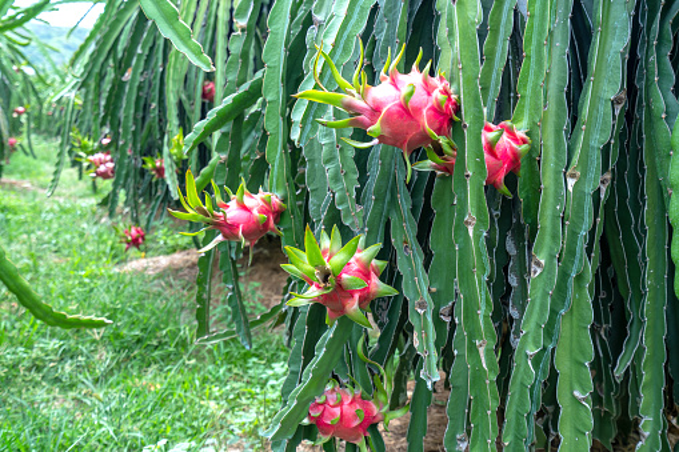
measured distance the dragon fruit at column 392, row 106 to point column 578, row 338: 36cm.
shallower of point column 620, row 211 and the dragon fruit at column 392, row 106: The dragon fruit at column 392, row 106.
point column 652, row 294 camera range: 104cm.
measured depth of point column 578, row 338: 97cm.
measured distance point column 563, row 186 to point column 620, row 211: 21cm.
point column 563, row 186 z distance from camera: 96cm.
